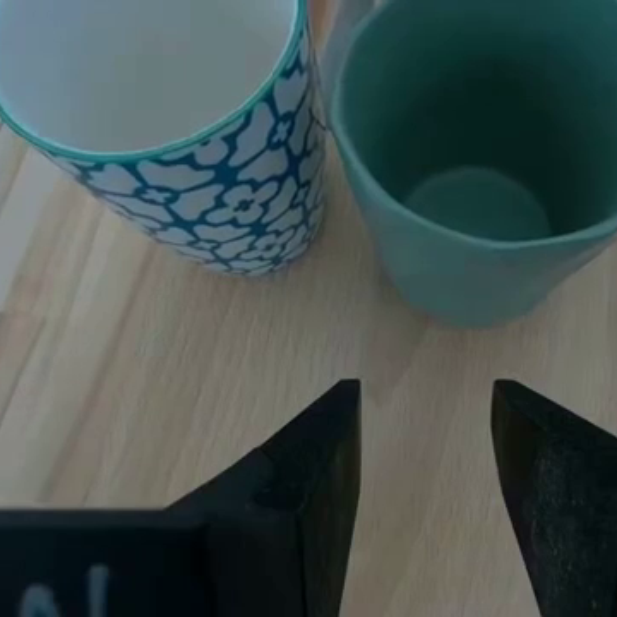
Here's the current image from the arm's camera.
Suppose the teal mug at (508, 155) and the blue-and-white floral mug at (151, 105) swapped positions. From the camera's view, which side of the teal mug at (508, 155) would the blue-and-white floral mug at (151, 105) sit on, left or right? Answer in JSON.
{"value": "right"}
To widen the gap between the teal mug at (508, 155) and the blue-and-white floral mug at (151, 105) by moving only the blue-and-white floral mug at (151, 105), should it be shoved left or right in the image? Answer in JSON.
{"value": "left"}
